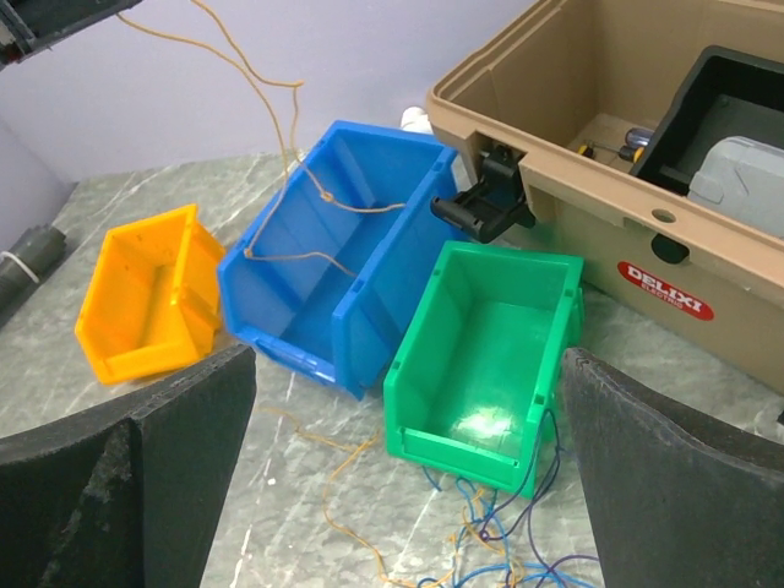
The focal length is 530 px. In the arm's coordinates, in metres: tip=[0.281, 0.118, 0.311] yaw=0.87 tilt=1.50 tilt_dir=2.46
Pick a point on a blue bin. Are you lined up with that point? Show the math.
Blue bin: pixel (299, 299)
Where the gripper would land if lowered straight down: (540, 553)
Offset right in the image: about -0.221 m
Offset up in the image: about 0.254 m
Image right, in the arm's axes = (cos(yaw), sin(yaw)) = (cos(0.87), sin(0.87)) = (0.645, 0.764)
Image up, in the arm's axes = (-sin(yaw), cos(yaw)) = (-0.764, 0.645)
Move = offset right * image right + offset up * image up = -0.221 * (0.645, 0.764) + 0.254 * (-0.764, 0.645) = (-0.337, -0.005) m
New position = tip + move = (0.281, 0.118) + (-0.337, -0.005) = (-0.056, 0.113) m
Length of the move = sqrt((-0.337)^2 + (-0.005)^2) = 0.337 m
Lined up (within 0.02 m)? 0.337 >= 0.02, so no
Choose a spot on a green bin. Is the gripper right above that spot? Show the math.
Green bin: pixel (497, 319)
Where the gripper would land if lowered straight down: (540, 553)
Offset right in the image: about -0.014 m
Offset up in the image: about 0.200 m
Image right, in the arm's axes = (cos(yaw), sin(yaw)) = (cos(0.87), sin(0.87)) = (0.645, 0.764)
Image up, in the arm's axes = (-sin(yaw), cos(yaw)) = (-0.764, 0.645)
Move = offset right * image right + offset up * image up = -0.014 * (0.645, 0.764) + 0.200 * (-0.764, 0.645) = (-0.162, 0.118) m
New position = tip + move = (0.281, 0.118) + (-0.162, 0.118) = (0.119, 0.236) m
Length of the move = sqrt((-0.162)^2 + 0.118^2) = 0.200 m
Lined up (within 0.02 m)? 0.200 >= 0.02, so no
